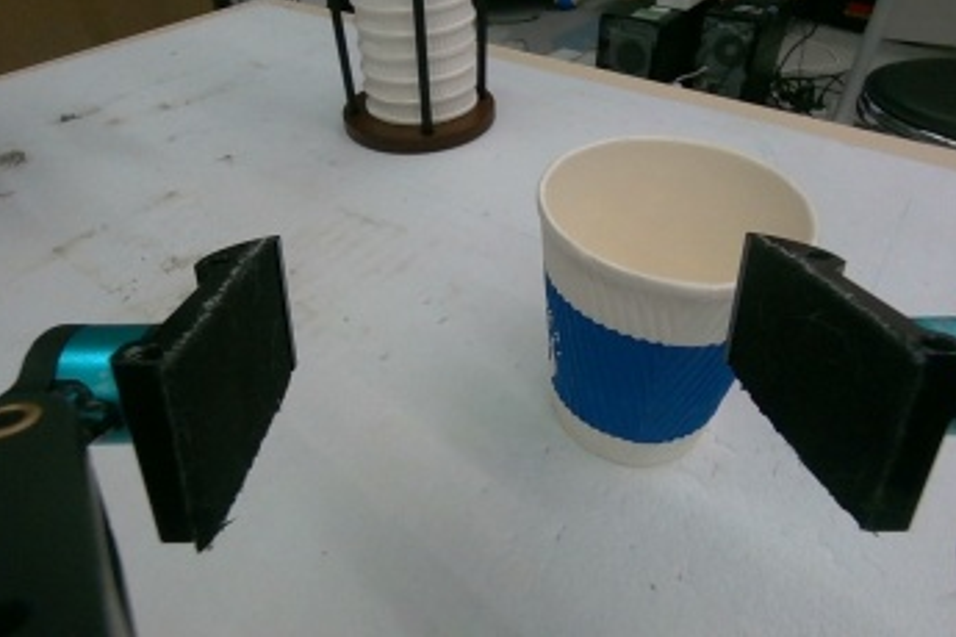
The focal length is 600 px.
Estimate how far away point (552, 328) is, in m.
0.195
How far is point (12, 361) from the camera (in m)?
0.264
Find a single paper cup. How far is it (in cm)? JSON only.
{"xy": [666, 311], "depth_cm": 15.0}
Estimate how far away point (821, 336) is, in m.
0.083
